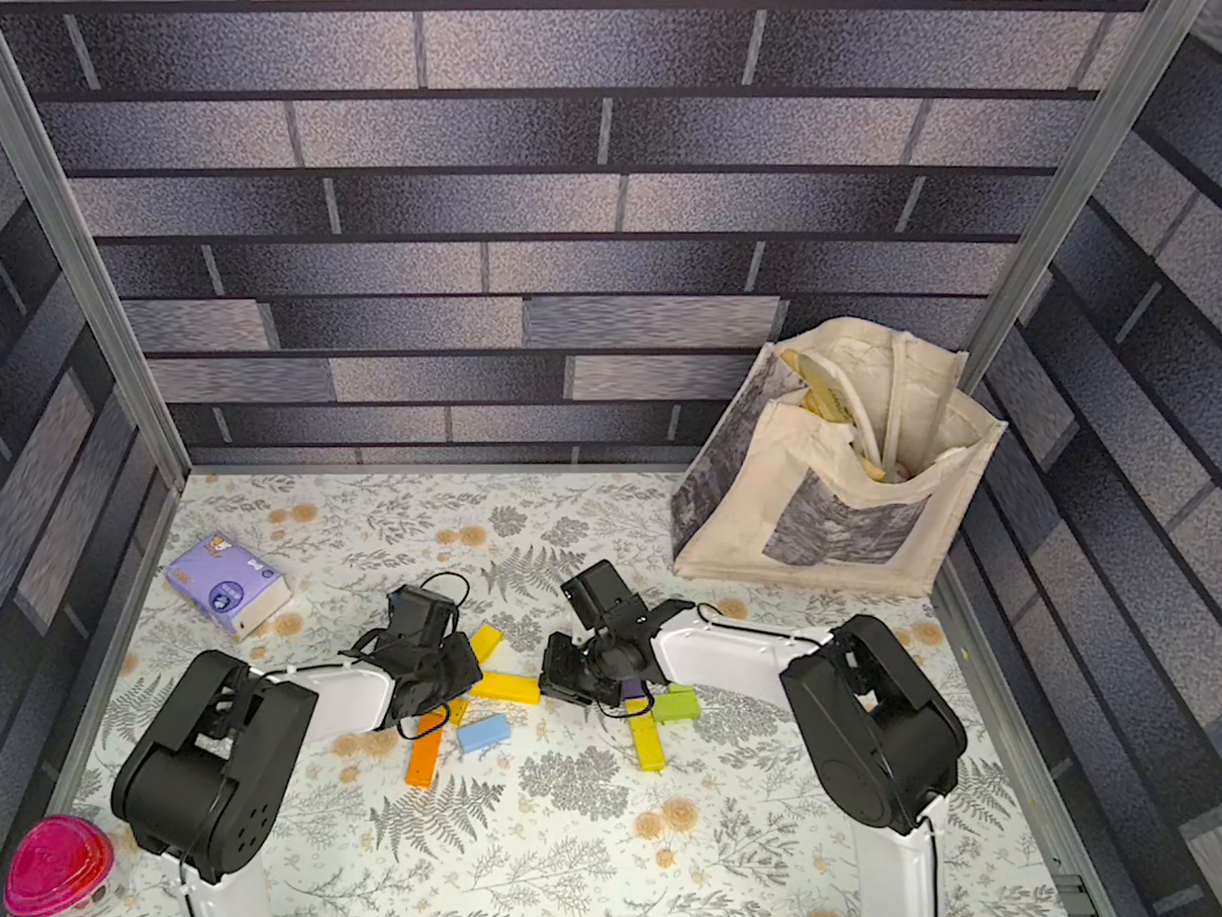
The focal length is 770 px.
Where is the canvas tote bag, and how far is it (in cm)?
(832, 453), 88.9 cm
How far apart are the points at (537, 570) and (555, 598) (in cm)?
5.3
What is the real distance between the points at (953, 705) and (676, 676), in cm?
48.9
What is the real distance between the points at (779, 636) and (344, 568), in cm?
67.8
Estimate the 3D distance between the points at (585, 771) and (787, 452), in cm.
45.8
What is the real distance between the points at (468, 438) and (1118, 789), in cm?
94.3
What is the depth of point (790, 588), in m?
1.093
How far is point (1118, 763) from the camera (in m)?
0.852
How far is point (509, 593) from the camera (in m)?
1.091
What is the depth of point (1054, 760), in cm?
95.8
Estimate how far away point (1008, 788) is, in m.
0.908
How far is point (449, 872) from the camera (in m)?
0.846
